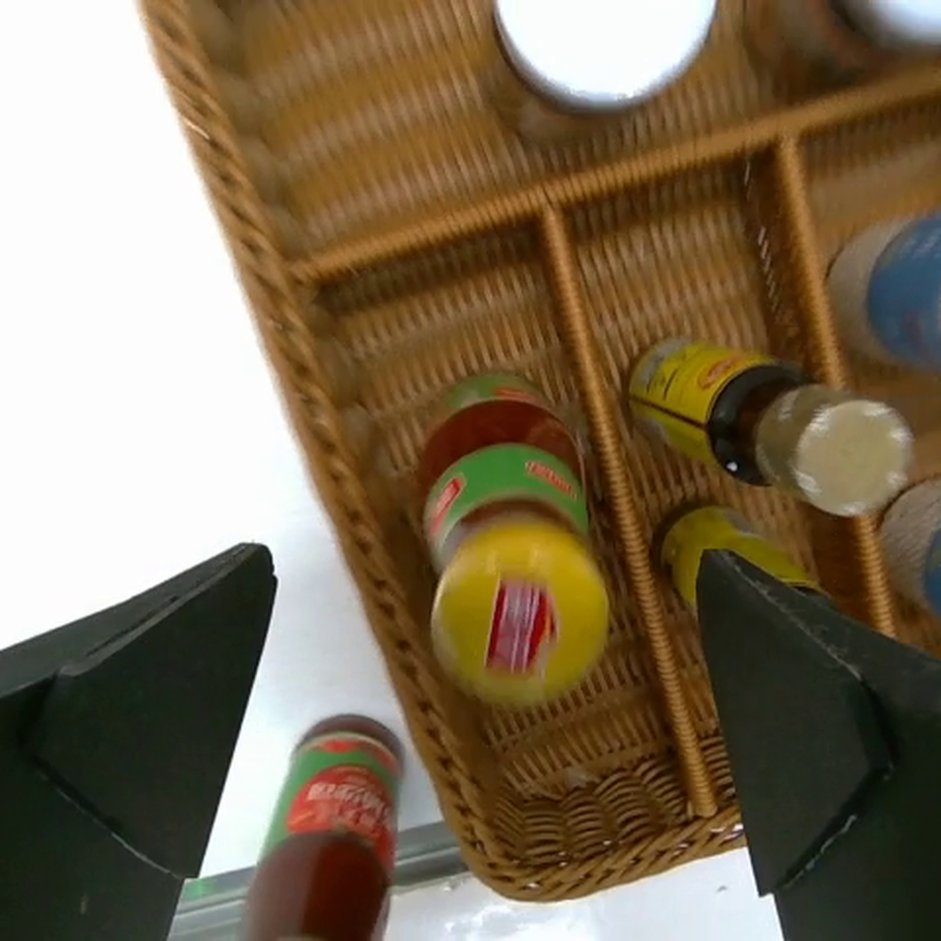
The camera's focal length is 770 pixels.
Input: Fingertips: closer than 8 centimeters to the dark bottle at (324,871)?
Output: no
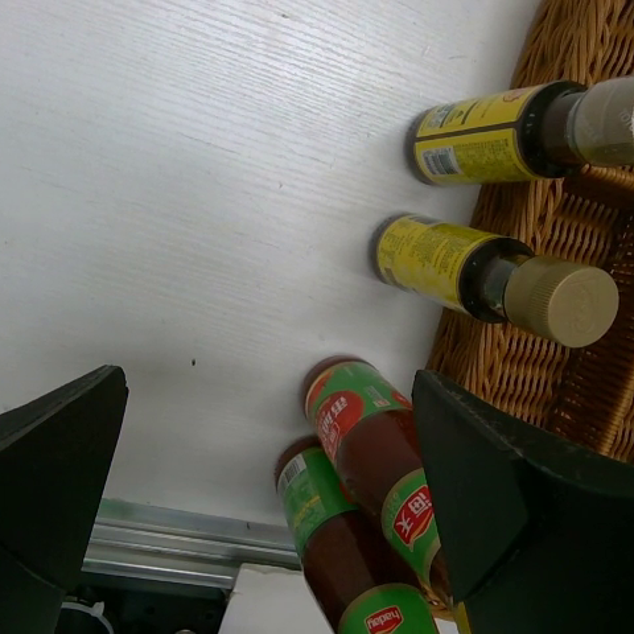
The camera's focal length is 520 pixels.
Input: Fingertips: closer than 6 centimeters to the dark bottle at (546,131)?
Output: no
